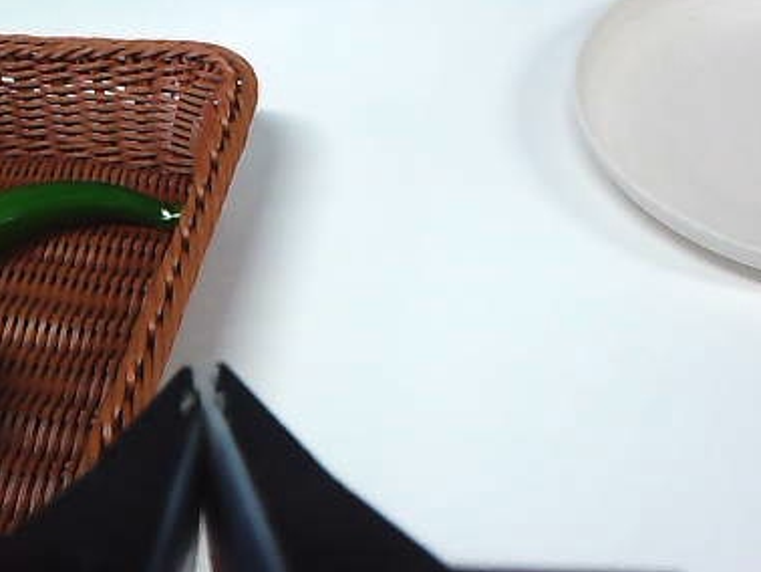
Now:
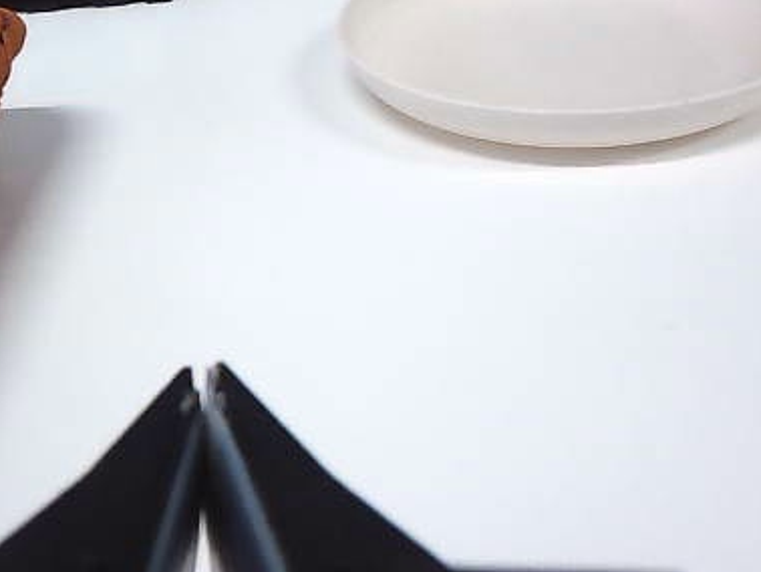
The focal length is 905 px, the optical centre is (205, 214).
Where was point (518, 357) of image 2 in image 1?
[725, 541]
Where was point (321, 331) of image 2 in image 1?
[535, 469]
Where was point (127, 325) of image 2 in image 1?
[351, 424]
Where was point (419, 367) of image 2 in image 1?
[629, 535]
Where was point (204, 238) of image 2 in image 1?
[421, 325]
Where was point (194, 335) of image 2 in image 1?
[414, 450]
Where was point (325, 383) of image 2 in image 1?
[538, 536]
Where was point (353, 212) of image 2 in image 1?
[572, 318]
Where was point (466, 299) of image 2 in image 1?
[680, 458]
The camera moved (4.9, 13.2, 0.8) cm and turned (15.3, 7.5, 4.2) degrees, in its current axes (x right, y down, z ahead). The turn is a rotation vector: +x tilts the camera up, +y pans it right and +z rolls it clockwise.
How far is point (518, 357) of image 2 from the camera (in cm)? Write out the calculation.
Match in image 1: (725, 541)
Lens distortion: small
With the camera's turn undone = (725, 541) rotated by (-15.3, -7.5, -4.2) degrees = (667, 775)
Shift in y = 775 - 357 = 418 px
Pixels from centre = 775 - 214 = 561 px
Depth = (focal length × move down - pixels from centre × move ahead) / shift = (905 × 13.2 - 561 × 0.8) / 418 = (11946 - 448.8) / 418 = 11497.2 / 418 = 27.5 cm
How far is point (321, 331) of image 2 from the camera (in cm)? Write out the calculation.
Match in image 1: (535, 469)
Lens distortion: small
With the camera's turn undone = (535, 469) rotated by (-15.3, -7.5, -4.2) degrees = (463, 717)
Shift in y = 717 - 331 = 386 px
Pixels from centre = 717 - 214 = 503 px
Depth = (focal length × move down - pixels from centre × move ahead) / shift = (905 × 13.2 - 503 × 0.8) / 386 = (11946 - 402.4) / 386 = 11543.6 / 386 = 29.9 cm
